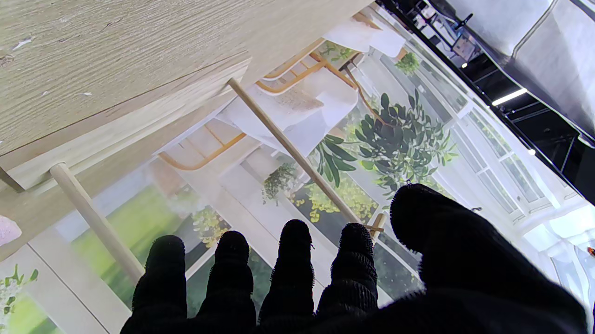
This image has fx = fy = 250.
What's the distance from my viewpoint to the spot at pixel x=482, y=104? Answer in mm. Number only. 841
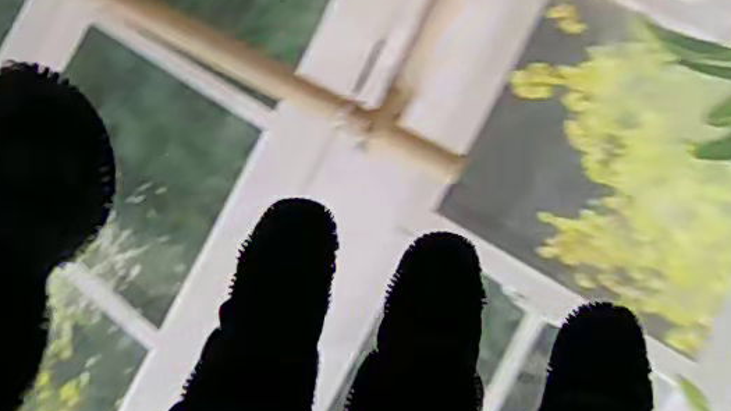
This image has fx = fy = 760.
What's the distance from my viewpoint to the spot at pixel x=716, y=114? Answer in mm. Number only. 474
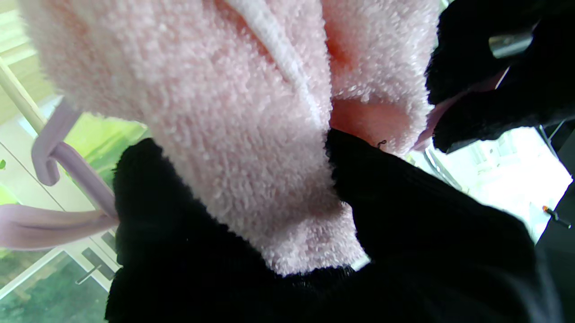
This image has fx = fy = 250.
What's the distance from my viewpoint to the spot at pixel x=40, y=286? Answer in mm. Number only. 420
